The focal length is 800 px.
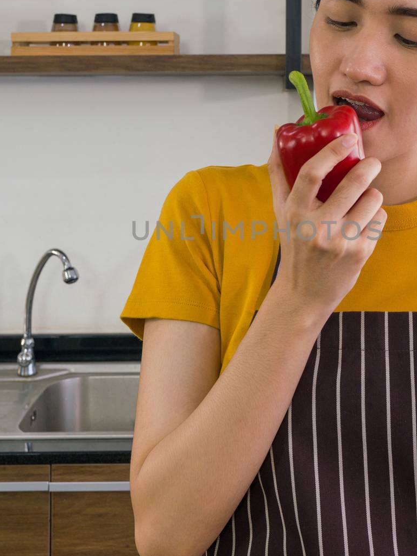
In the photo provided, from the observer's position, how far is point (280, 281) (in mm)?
761

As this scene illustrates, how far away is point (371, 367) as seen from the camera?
2.80 feet

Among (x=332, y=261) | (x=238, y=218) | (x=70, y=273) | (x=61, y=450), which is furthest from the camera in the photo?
(x=70, y=273)

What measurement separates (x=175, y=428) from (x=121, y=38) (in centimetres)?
146

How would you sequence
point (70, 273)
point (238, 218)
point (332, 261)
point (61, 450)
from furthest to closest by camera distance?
point (70, 273), point (61, 450), point (238, 218), point (332, 261)

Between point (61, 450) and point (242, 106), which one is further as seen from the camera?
point (242, 106)

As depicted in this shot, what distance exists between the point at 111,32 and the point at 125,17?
0.66 ft

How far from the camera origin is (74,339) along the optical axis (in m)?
2.29

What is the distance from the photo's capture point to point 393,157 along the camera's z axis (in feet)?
2.99

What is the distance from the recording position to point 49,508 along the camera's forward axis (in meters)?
1.68

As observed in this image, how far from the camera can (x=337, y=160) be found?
734mm

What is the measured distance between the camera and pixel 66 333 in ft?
7.62

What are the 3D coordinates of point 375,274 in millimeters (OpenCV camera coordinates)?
(188, -4, 893)

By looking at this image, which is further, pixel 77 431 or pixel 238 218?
pixel 77 431

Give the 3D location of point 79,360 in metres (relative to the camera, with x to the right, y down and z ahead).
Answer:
(-0.36, 0.23, 2.28)

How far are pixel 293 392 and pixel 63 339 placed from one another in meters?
1.59

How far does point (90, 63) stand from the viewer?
2037 mm

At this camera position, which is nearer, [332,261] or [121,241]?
[332,261]

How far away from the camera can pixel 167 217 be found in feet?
2.96

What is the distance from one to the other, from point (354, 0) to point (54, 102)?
5.11 ft

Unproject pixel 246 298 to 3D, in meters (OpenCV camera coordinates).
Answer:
(0.04, 0.02, 0.87)

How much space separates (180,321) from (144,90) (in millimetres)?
1512

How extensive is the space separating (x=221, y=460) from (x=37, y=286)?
5.47 ft
